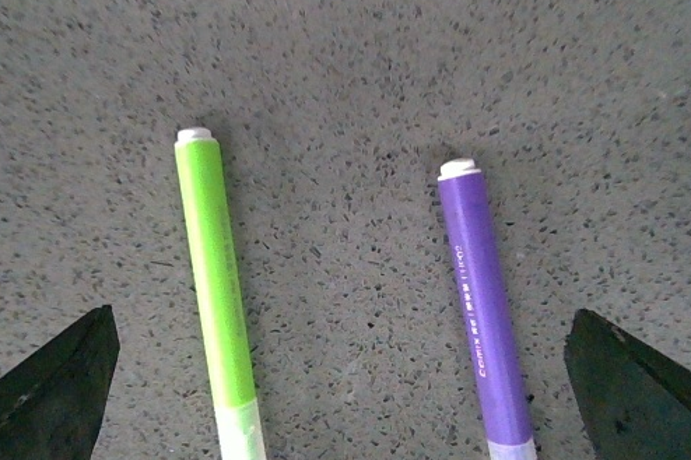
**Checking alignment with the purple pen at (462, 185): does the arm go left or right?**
Looks like right.

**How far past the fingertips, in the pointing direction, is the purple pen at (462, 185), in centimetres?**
Still 8.9 centimetres.

